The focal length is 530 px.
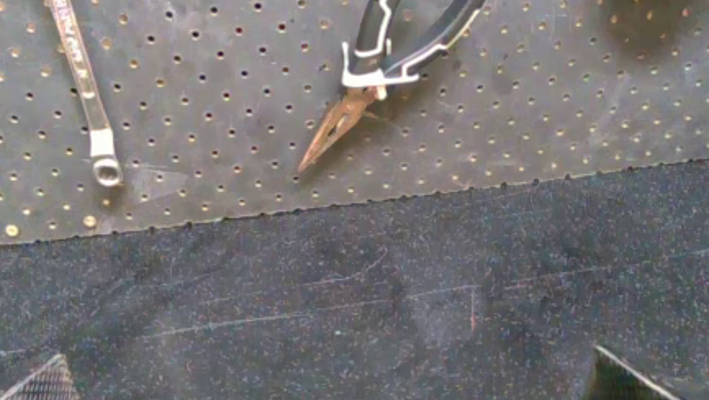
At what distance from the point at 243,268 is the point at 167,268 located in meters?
0.049

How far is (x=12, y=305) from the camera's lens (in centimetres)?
30.4

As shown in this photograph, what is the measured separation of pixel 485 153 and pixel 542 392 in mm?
178

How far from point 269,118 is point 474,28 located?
0.465ft

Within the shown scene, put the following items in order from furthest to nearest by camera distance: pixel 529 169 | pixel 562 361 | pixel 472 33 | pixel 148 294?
1. pixel 529 169
2. pixel 472 33
3. pixel 148 294
4. pixel 562 361

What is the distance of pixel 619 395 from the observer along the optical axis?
0.085 m

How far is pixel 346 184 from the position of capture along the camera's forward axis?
0.378 m

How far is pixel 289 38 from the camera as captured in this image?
1.042 ft

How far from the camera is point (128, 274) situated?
0.327 m

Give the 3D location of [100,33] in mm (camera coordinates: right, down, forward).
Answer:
(-147, -96, 293)

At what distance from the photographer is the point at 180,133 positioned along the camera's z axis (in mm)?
334

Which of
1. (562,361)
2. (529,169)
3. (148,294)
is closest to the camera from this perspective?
(562,361)

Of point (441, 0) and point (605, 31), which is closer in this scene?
point (441, 0)

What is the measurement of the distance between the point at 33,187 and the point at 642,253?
1.284ft

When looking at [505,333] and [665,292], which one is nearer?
[505,333]

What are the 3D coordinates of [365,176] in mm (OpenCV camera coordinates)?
(7, -17, 378)

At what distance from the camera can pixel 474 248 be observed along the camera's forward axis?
0.345m

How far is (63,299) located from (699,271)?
383 mm

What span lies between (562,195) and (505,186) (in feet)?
0.131

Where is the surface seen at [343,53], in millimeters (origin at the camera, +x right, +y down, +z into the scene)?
(-8, -91, 328)

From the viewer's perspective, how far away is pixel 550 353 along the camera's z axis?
282 millimetres

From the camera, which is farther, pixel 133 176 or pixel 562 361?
pixel 133 176

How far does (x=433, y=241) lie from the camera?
35.1cm
